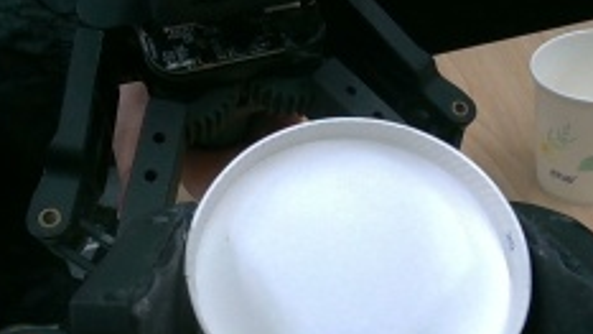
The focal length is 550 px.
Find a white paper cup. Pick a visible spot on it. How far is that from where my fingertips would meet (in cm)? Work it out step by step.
Where the fingertips would meet: at (347, 256), depth ≈ 11.2 cm
White paper cup: at (360, 261), depth ≈ 8.3 cm
Forward = object depth - fingertip depth = 8.3 - 11.2 = -2.9 cm
Right of the fingertips ≈ 0.0 cm
Down from the fingertips ≈ -0.1 cm
Distance = √(forward² + right² + down²) = √((-2.9)² + 0.0² + (-0.1)²) = 2.9 cm
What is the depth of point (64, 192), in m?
0.135
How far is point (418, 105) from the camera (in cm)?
16.1
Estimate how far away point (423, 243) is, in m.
0.085
